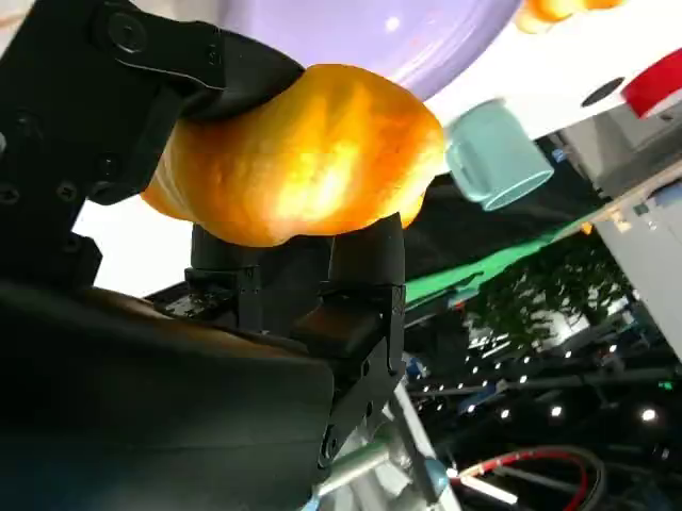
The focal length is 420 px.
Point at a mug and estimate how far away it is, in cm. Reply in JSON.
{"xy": [498, 165], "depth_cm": 41.3}
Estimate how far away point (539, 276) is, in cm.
422.0
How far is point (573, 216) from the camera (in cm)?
103.0
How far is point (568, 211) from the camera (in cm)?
102.5
